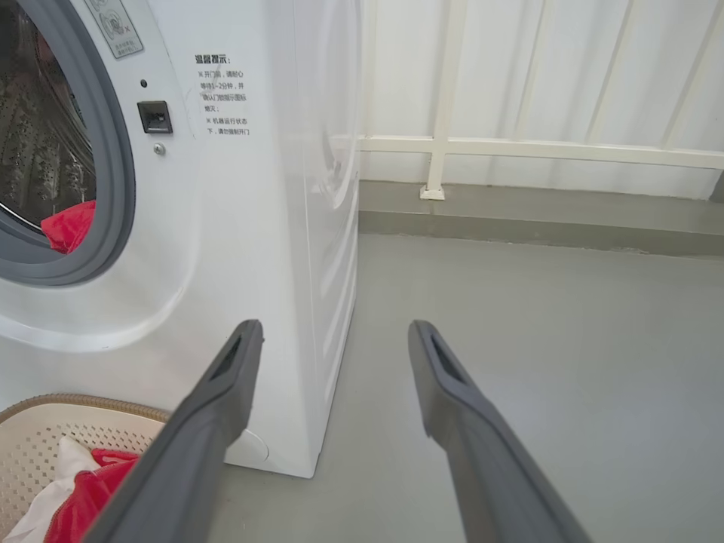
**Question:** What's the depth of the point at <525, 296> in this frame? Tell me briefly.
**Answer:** Roughly 0.921 meters.

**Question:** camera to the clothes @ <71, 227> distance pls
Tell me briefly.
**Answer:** About 0.360 meters.

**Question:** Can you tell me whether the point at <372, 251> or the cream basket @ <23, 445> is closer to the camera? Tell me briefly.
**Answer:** the cream basket @ <23, 445>

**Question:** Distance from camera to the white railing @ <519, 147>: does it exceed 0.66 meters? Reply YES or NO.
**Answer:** YES

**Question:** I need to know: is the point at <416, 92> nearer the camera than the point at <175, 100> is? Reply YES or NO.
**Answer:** NO

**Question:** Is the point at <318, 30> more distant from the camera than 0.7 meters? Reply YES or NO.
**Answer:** NO

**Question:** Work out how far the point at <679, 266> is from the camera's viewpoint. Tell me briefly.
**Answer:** It's 1.053 meters away.

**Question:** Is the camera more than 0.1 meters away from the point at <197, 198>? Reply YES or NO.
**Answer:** YES

